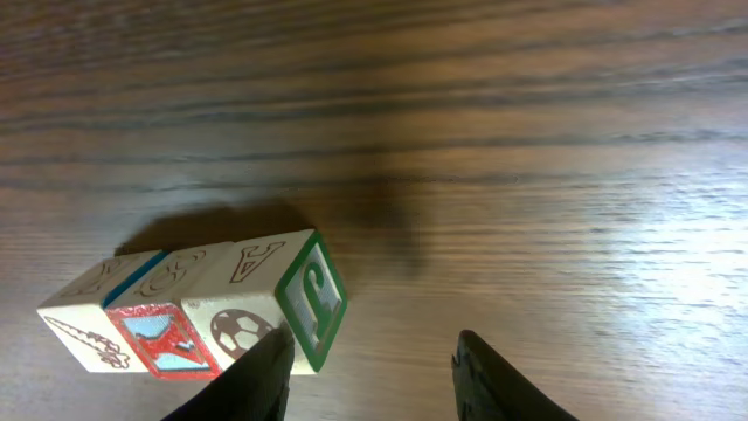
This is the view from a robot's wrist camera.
Operator: Where's the round symbol near 240,328 relative to the claw, left or right? Tell me briefly.
Robot: Hmm, left.
Operator: depth from camera for the round symbol near 240,328
A rough figure will do. Answer in a sentence.
Robot: I'd estimate 4 inches.
